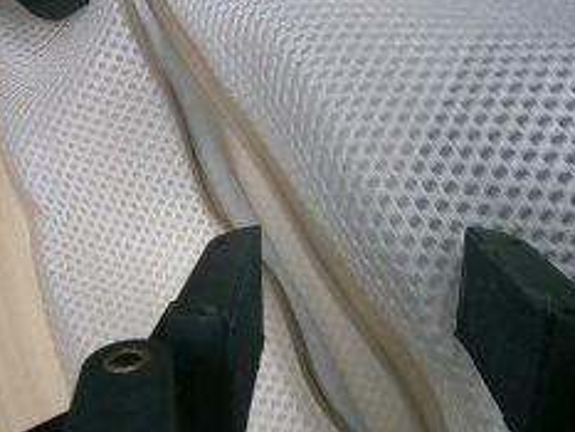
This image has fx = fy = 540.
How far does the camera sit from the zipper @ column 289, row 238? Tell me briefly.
The estimated depth of the zipper @ column 289, row 238 from the camera is 163 mm.
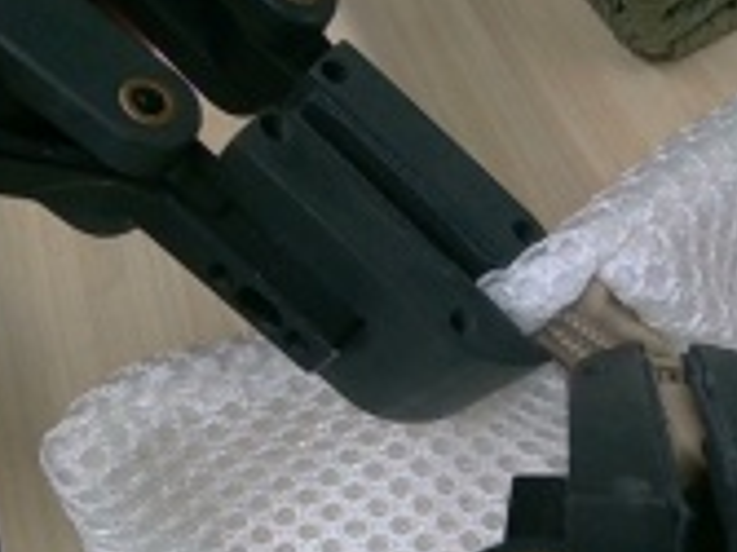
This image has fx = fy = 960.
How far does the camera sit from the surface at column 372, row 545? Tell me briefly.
The estimated depth of the surface at column 372, row 545 from the camera is 127 mm.
